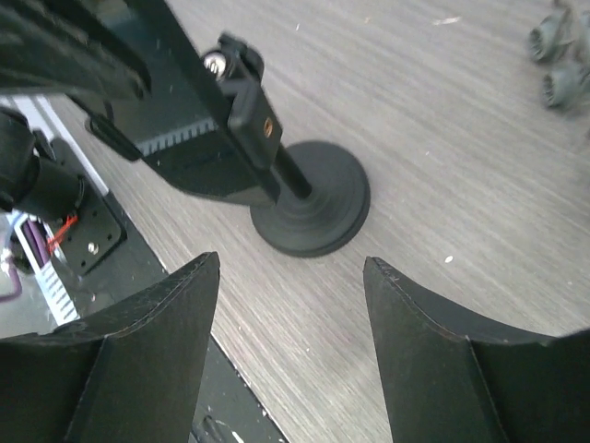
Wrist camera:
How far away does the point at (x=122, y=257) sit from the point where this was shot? 38.1 centimeters
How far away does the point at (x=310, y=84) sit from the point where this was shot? 38.0 centimeters
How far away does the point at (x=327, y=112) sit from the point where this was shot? 36.2 centimeters
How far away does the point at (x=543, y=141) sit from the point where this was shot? 29.2 centimeters
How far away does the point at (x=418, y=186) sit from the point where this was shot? 31.1 centimeters
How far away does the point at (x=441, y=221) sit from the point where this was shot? 29.6 centimeters
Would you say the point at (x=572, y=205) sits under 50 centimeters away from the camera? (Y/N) Y
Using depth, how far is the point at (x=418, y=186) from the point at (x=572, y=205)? 11.3 centimeters
